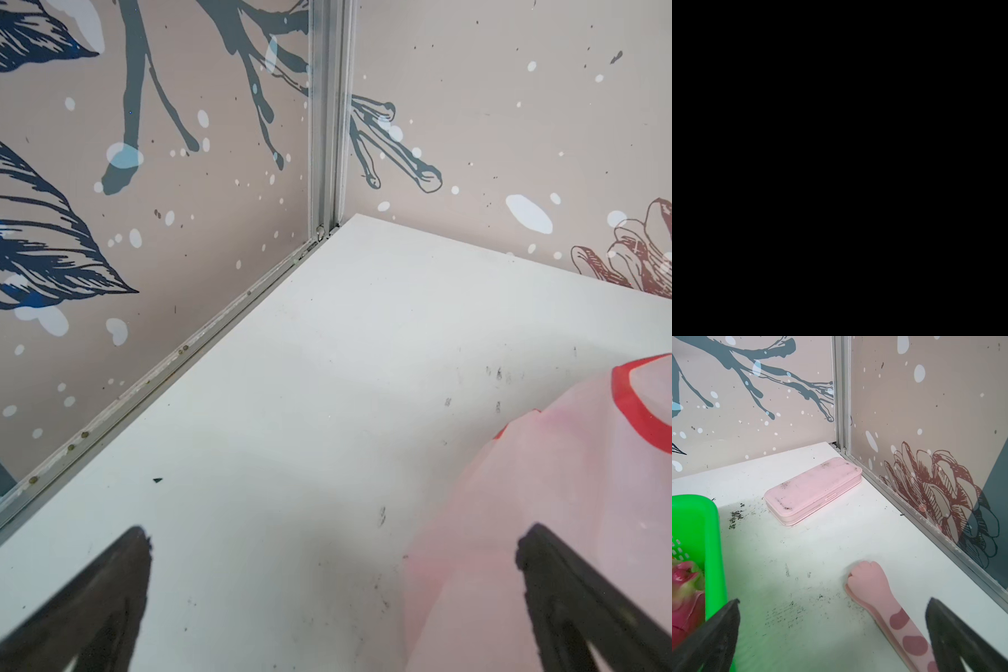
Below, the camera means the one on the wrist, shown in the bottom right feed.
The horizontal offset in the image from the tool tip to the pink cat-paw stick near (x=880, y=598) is 5.1 centimeters right.
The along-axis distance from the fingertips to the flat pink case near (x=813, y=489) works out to 27.0 centimeters.
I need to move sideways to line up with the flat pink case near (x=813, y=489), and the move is 3.6 centimeters left.
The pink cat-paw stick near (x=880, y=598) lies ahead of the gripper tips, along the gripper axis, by 7.4 centimeters.
